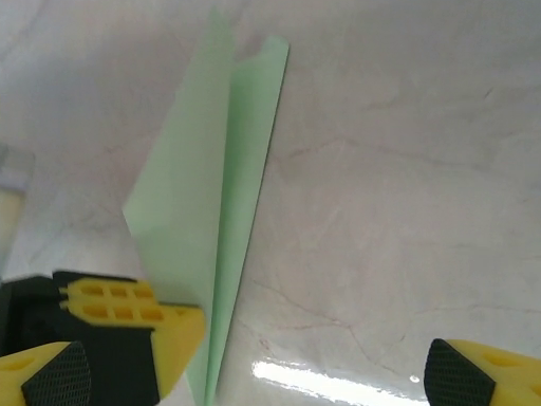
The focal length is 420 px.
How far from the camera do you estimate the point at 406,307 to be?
0.177 metres

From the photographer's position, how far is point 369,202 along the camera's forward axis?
7.29 inches

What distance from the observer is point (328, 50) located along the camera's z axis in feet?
0.640

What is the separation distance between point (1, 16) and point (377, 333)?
41.4 cm

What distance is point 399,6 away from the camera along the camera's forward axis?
0.177 meters

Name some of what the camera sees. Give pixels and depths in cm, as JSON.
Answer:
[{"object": "paper plane", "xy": [218, 194], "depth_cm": 20.2}]

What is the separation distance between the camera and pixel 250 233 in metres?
0.219

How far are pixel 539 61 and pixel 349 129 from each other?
7.3 cm

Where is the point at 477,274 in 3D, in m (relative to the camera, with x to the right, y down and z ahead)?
(0.079, 0.027, 0.162)

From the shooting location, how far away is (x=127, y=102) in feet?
0.893

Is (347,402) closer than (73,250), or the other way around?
(347,402)

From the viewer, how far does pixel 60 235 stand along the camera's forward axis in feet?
1.035

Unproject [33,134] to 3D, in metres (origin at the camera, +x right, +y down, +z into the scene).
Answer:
(-0.199, -0.057, 0.337)

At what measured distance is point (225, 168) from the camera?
0.228 metres

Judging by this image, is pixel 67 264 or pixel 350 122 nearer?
pixel 350 122

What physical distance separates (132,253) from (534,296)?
22.0 centimetres

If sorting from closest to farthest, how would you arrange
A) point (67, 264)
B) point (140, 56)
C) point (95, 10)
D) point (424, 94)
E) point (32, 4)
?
point (424, 94), point (140, 56), point (95, 10), point (67, 264), point (32, 4)

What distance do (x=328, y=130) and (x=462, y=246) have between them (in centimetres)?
7.6
